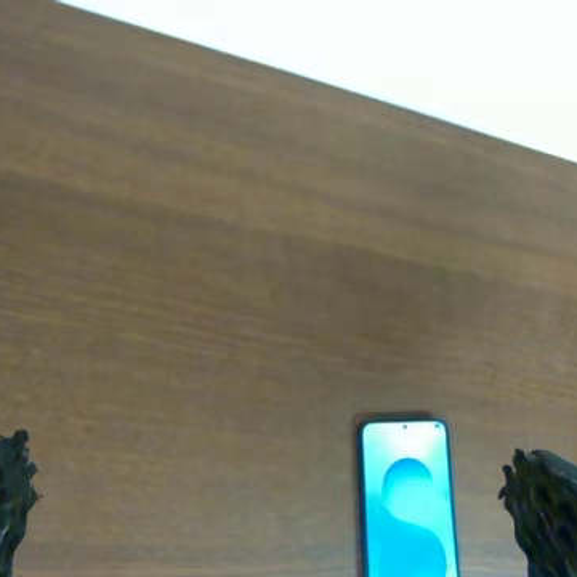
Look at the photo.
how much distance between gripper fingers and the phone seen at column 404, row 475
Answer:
The fingertips are 33.2 cm from the phone seen at column 404, row 475.
